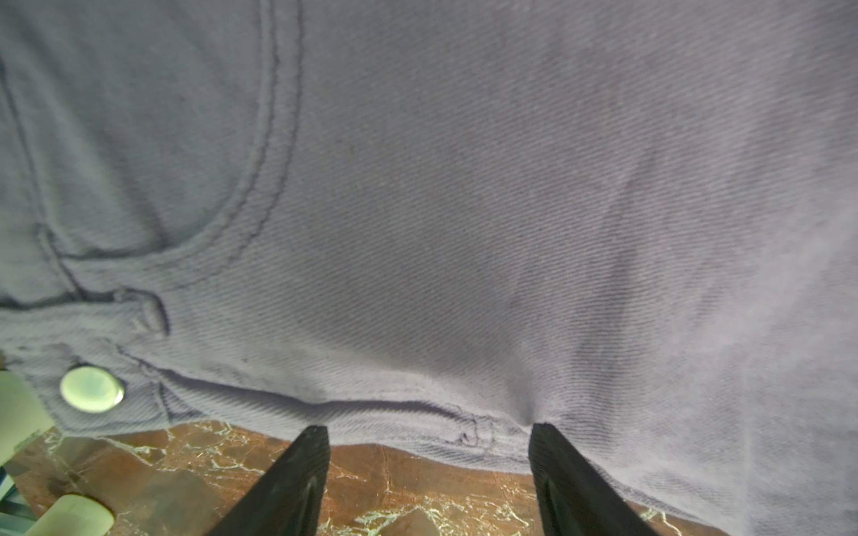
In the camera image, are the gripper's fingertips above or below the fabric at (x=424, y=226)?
below
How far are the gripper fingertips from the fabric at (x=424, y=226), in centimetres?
6.3 cm
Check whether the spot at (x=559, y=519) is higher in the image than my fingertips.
no
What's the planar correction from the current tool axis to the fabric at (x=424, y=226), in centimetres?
left 0.1 cm; up 5.5 cm
